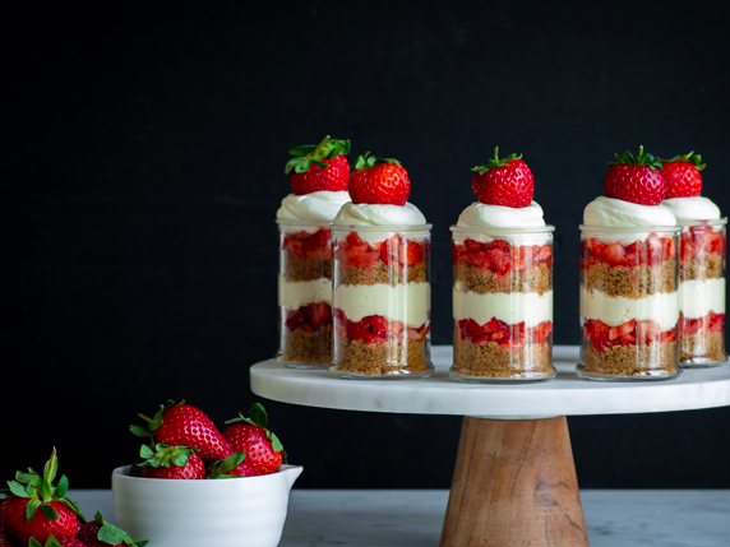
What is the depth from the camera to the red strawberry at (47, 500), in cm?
104.3
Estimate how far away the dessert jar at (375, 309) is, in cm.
111.3
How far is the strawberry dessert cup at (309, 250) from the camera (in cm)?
117.3
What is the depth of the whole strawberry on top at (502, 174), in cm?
110.3
